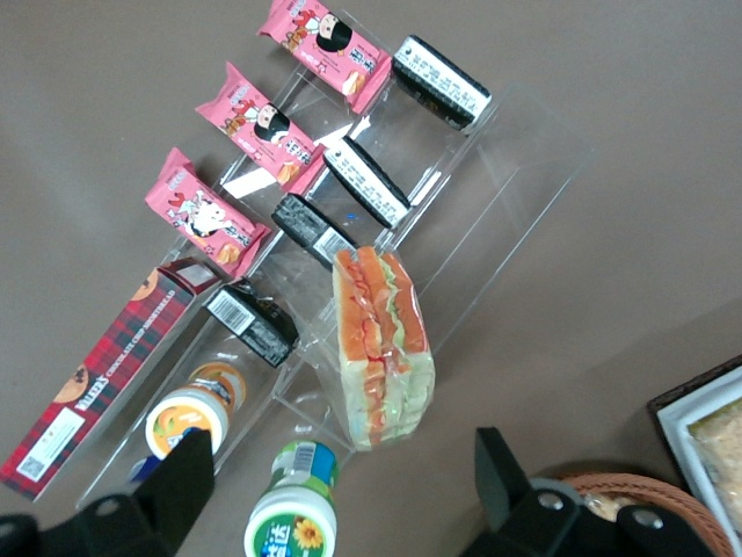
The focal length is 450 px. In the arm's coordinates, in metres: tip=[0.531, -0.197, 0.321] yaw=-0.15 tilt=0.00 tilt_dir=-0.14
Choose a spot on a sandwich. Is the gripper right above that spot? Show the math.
Sandwich: at (387, 370)
Going straight down, the gripper lands at: (357, 365)
Error right in the picture ≈ 0.016 m
Error up in the picture ≈ -0.004 m
Picture right, in the arm's axes = (cos(yaw), sin(yaw)) = (cos(-0.15), sin(-0.15)) = (0.989, -0.149)
Picture up, in the arm's axes = (-sin(yaw), cos(yaw)) = (0.149, 0.989)
Move = error right × picture right + error up × picture up = 0.016 × (0.989, -0.149) + (-0.004) × (0.149, 0.989) = (0.015, -0.006) m
Target = tip + move = (0.531, -0.197) + (0.015, -0.006) = (0.546, -0.203) m
Distance to move = √(0.015² + (-0.006)²) = 0.016 m
Lined up (within 0.02 m)? 0.016 < 0.02, so yes
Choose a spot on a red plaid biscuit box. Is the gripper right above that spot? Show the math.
Red plaid biscuit box: at (171, 289)
Going straight down, the gripper lands at: (357, 365)
Error right in the picture ≈ -0.157 m
Error up in the picture ≈ 0.022 m
Picture right, in the arm's axes = (cos(yaw), sin(yaw)) = (cos(-0.15), sin(-0.15)) = (0.989, -0.149)
Picture up, in the arm's axes = (-sin(yaw), cos(yaw)) = (0.149, 0.989)
Move = error right × picture right + error up × picture up = -0.157 × (0.989, -0.149) + 0.022 × (0.149, 0.989) = (-0.152, 0.045) m
Target = tip + move = (0.531, -0.197) + (-0.152, 0.045) = (0.379, -0.152) m
Distance to move = √((-0.152)² + 0.045²) = 0.159 m
Lined up (within 0.02 m)? 0.159 ≥ 0.02, so no
